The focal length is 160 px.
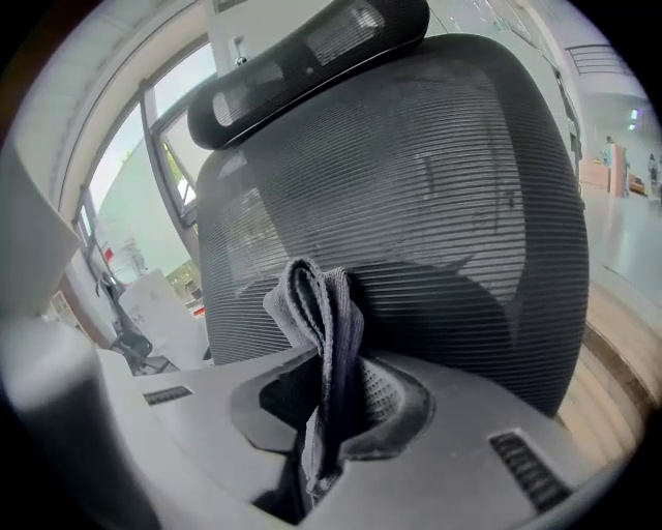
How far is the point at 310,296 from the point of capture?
0.327 ft

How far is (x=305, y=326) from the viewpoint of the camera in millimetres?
97

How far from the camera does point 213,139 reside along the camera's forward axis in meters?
0.177

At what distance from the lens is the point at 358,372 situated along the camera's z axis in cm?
8.7

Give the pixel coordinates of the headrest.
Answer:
[311, 51]

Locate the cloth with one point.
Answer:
(322, 321)

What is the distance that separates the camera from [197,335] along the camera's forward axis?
891 mm

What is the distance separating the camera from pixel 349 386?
0.086 metres

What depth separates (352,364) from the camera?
3.43 inches

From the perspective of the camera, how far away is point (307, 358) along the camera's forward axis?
0.273 ft
